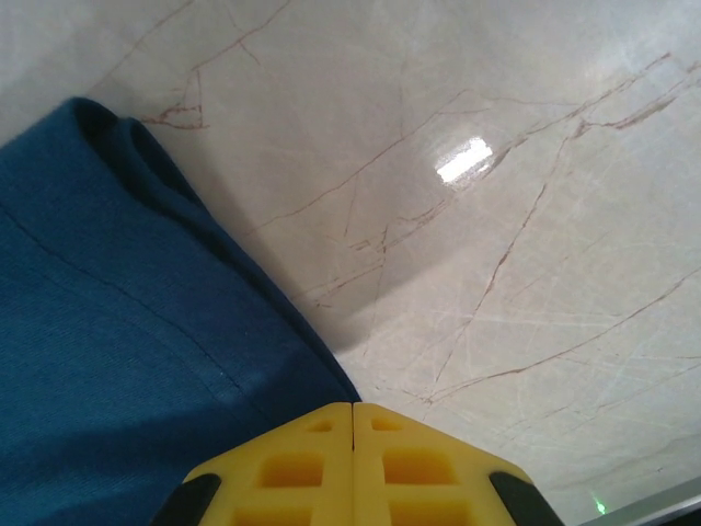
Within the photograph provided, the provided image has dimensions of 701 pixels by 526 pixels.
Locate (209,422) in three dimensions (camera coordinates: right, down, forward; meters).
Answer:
(-0.035, 0.041, 0.111)

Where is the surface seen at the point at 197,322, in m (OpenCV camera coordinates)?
(-0.032, 0.013, 0.093)

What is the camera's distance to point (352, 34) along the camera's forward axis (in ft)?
0.241

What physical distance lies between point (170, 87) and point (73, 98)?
1.6 centimetres

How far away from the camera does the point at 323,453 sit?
2.75 inches

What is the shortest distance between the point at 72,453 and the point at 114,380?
31 millimetres

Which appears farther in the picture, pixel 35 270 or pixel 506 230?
pixel 506 230

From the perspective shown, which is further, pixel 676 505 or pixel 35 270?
pixel 676 505

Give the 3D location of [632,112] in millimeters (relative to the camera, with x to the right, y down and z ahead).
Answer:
(59, -31, 87)

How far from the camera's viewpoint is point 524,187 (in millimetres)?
94

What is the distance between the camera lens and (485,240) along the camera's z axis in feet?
0.329

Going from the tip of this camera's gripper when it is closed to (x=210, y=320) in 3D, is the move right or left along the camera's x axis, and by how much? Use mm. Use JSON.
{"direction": "left", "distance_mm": 31}

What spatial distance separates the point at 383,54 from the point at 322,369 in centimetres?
7.2

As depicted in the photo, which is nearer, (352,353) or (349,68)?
(349,68)

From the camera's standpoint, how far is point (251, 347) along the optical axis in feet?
0.327

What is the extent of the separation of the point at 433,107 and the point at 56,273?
7.7 centimetres

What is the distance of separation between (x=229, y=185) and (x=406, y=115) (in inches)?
1.47

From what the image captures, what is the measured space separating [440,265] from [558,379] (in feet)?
0.204

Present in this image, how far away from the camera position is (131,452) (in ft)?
0.374

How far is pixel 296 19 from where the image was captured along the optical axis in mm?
71

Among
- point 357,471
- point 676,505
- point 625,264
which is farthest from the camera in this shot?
point 676,505

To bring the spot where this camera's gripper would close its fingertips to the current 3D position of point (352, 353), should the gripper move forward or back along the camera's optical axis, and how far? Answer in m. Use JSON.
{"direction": "forward", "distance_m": 0.022}

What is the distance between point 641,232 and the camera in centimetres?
10.5

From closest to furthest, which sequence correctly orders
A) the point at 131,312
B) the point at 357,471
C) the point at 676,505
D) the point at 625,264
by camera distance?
1. the point at 357,471
2. the point at 131,312
3. the point at 625,264
4. the point at 676,505

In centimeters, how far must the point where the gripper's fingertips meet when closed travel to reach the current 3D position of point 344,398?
2.2

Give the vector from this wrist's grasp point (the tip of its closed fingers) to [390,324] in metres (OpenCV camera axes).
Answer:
(0.010, -0.019, 0.018)

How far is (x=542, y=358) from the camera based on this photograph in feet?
0.411
